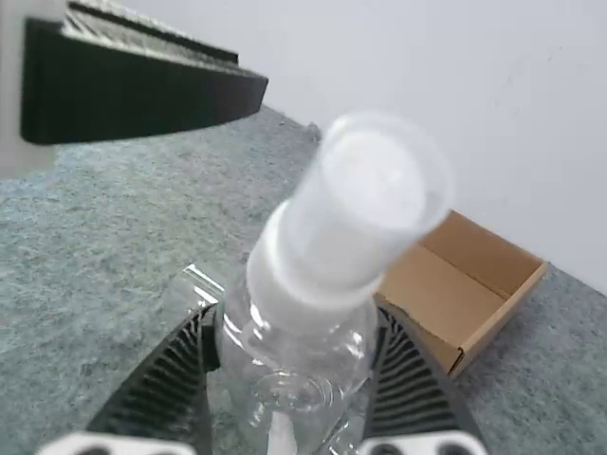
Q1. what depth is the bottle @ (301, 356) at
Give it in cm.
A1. 11.3 cm.

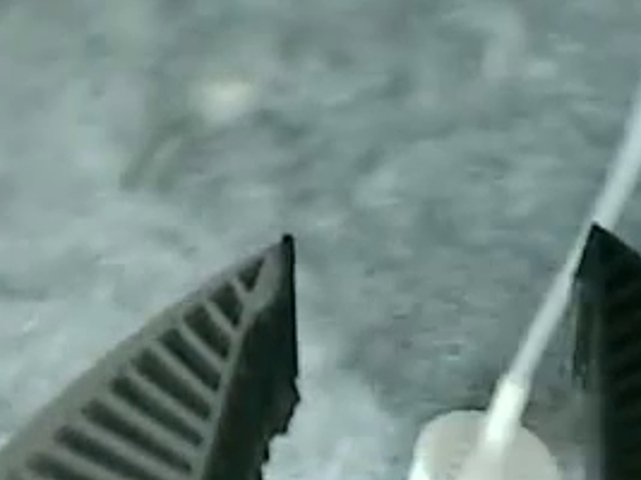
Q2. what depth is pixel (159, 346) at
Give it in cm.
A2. 11.1 cm.

